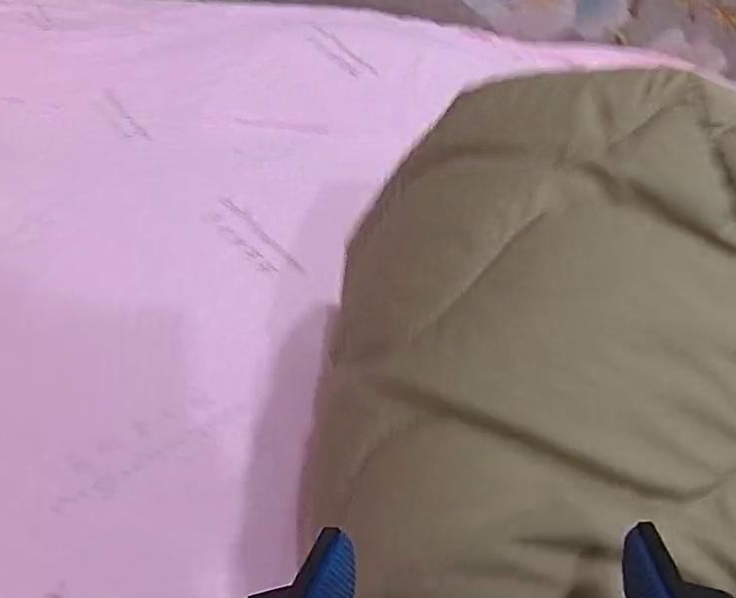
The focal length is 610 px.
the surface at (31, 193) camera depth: 414 millimetres
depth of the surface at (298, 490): 272 millimetres
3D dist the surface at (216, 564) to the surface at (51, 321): 182 millimetres
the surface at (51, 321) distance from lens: 330 millimetres
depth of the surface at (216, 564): 240 millimetres
